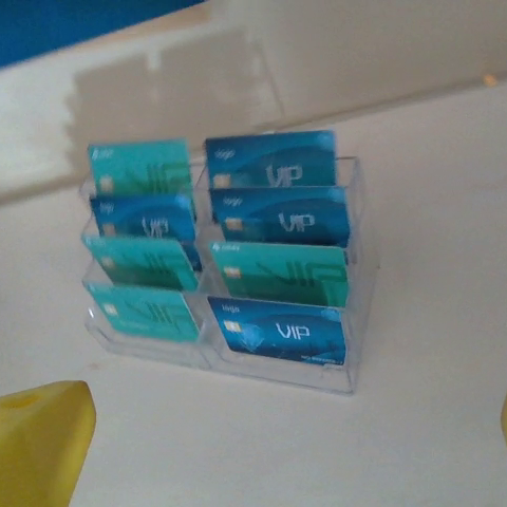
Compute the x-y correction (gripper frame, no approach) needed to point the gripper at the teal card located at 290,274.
0.4cm left, 4.8cm down

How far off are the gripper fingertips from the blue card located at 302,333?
15.2cm

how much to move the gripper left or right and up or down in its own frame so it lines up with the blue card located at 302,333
0.3cm right, 8.0cm down

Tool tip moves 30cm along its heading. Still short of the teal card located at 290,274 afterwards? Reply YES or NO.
NO

